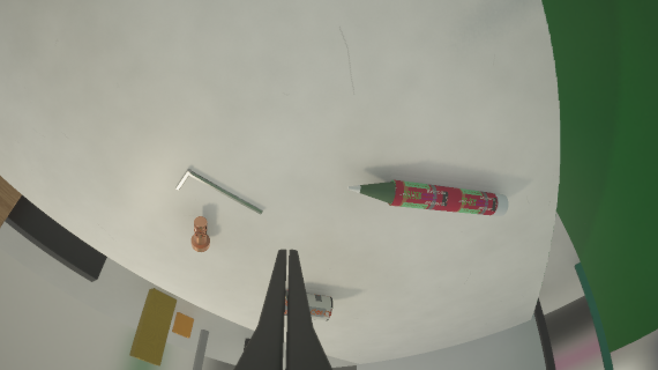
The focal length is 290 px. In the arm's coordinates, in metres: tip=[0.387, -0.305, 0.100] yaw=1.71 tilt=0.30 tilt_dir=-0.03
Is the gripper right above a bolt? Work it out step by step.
Bolt: at (200, 235)
Spot straight below the gripper: (296, 158)
Offset right in the image ≈ -0.082 m
Offset up in the image ≈ -0.082 m
Image right, in the arm's axes = (cos(yaw), sin(yaw)) = (cos(1.71), sin(1.71)) = (-0.139, 0.990)
Image up, in the arm's axes = (-sin(yaw), cos(yaw)) = (-0.990, -0.139)
Move = offset right × image right + offset up × image up = -0.082 × (-0.139, 0.990) + (-0.082) × (-0.990, -0.139) = (0.093, -0.070) m
Target = tip + move = (0.387, -0.305) + (0.093, -0.070) = (0.480, -0.375) m
Length of the move = √(0.093² + (-0.070)²) = 0.116 m
Lined up (within 0.02 m)? 0.116 ≥ 0.02, so no
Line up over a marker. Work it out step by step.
Marker: at (435, 198)
Spot straight below the gripper: (296, 158)
Offset right in the image ≈ 0.102 m
Offset up in the image ≈ -0.012 m
Image right, in the arm's axes = (cos(yaw), sin(yaw)) = (cos(1.71), sin(1.71)) = (-0.139, 0.990)
Image up, in the arm's axes = (-sin(yaw), cos(yaw)) = (-0.990, -0.139)
Move = offset right × image right + offset up × image up = 0.102 × (-0.139, 0.990) + (-0.012) × (-0.990, -0.139) = (-0.002, 0.103) m
Target = tip + move = (0.387, -0.305) + (-0.002, 0.103) = (0.385, -0.202) m
Length of the move = √((-0.002)² + 0.103²) = 0.103 m
Lined up already (within 0.02 m)? 0.103 ≥ 0.02, so no
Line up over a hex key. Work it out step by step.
Hex key: at (217, 189)
Spot straight below the gripper: (296, 158)
Offset right in the image ≈ -0.060 m
Offset up in the image ≈ -0.032 m
Image right, in the arm's axes = (cos(yaw), sin(yaw)) = (cos(1.71), sin(1.71)) = (-0.139, 0.990)
Image up, in the arm's axes = (-sin(yaw), cos(yaw)) = (-0.990, -0.139)
Move = offset right × image right + offset up × image up = -0.060 × (-0.139, 0.990) + (-0.032) × (-0.990, -0.139) = (0.040, -0.055) m
Target = tip + move = (0.387, -0.305) + (0.040, -0.055) = (0.427, -0.360) m
Length of the move = √(0.040² + (-0.055)²) = 0.068 m
Lined up already (within 0.02 m)? 0.068 ≥ 0.02, so no
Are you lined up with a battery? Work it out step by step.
Battery: at (316, 306)
Spot straight below the gripper: (296, 158)
Offset right in the image ≈ 0.035 m
Offset up in the image ≈ -0.212 m
Image right, in the arm's axes = (cos(yaw), sin(yaw)) = (cos(1.71), sin(1.71)) = (-0.139, 0.990)
Image up, in the arm's axes = (-sin(yaw), cos(yaw)) = (-0.990, -0.139)
Move = offset right × image right + offset up × image up = 0.035 × (-0.139, 0.990) + (-0.212) × (-0.990, -0.139) = (0.205, 0.064) m
Target = tip + move = (0.387, -0.305) + (0.205, 0.064) = (0.592, -0.241) m
Length of the move = √(0.205² + 0.064²) = 0.215 m
Lined up (within 0.02 m)? 0.215 ≥ 0.02, so no
